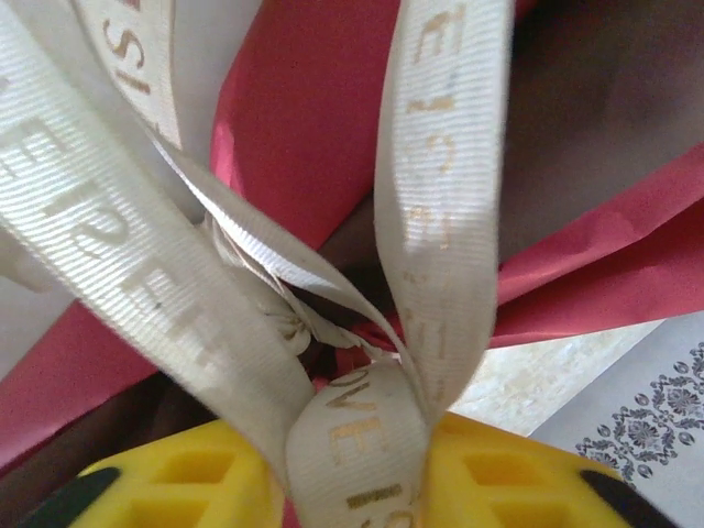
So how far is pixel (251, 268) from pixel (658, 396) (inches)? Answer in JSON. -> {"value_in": 24}
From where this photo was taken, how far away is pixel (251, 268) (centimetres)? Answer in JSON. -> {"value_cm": 10}
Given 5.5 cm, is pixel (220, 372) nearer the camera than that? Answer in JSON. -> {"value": false}
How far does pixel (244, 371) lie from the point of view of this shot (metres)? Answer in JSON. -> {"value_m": 0.07}
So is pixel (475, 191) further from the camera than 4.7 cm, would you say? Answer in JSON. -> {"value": true}
